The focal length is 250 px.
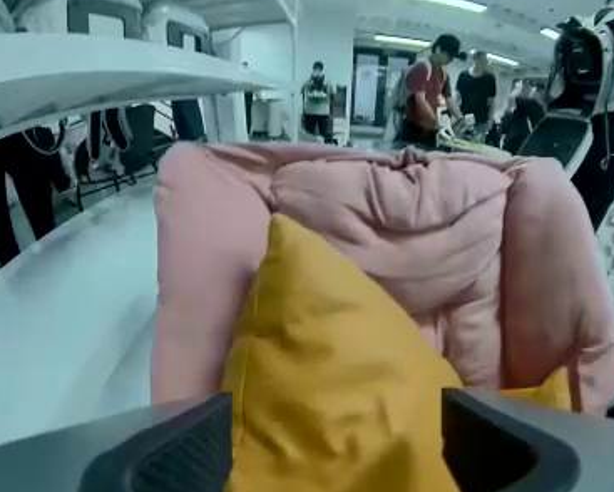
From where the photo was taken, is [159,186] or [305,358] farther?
[159,186]

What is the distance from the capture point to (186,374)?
7.58 inches

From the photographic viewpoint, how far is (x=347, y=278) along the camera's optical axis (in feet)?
0.598

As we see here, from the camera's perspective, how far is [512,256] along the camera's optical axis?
0.334 metres

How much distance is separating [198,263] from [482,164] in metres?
0.424

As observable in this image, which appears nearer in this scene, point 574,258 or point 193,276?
point 193,276

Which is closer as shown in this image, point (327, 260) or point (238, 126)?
point (327, 260)

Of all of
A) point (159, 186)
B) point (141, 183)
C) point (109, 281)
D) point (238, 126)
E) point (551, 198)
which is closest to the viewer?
point (159, 186)

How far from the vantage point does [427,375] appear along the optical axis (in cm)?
15.0

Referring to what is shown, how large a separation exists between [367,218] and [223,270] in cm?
17.5

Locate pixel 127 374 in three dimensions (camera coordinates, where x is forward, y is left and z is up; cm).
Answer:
(31.6, 27.5, -18.4)

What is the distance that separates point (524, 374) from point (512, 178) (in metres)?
0.339

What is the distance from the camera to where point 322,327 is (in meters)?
0.149

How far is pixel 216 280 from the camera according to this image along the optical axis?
226mm

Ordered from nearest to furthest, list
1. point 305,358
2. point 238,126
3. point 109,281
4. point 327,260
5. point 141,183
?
point 305,358 → point 327,260 → point 109,281 → point 141,183 → point 238,126

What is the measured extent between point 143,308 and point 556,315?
657 mm

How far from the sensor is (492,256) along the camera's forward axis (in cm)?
33.9

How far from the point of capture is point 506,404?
0.052 meters

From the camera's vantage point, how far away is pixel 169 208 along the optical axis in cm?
23.7

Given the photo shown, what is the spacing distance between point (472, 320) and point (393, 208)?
233 millimetres

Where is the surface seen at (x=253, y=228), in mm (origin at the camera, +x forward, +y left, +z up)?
(271, 57, 19)

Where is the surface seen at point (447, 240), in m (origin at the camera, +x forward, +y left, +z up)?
(0.319, -0.195, 0.011)

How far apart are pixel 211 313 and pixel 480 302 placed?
1.281ft
